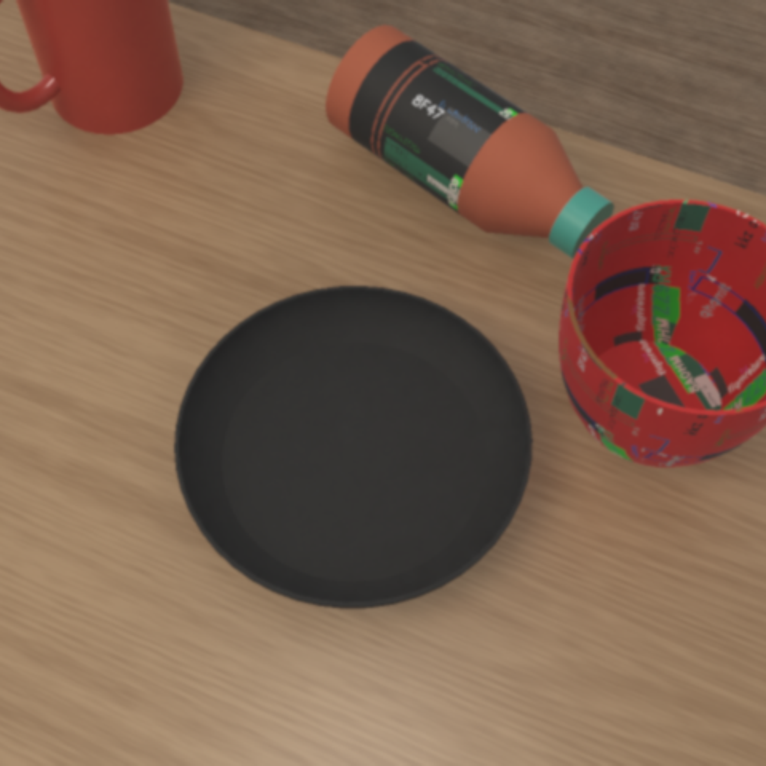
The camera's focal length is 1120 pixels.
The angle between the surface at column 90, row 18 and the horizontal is 90°.
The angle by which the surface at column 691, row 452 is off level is 81°.
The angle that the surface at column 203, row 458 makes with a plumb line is 49°.
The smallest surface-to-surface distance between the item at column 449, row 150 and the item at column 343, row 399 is 0.048 metres.
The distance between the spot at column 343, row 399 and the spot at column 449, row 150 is 0.121 metres.
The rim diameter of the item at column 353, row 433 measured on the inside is 0.141 metres.
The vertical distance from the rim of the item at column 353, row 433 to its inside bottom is 0.020 metres.
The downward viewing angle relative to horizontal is 61°.
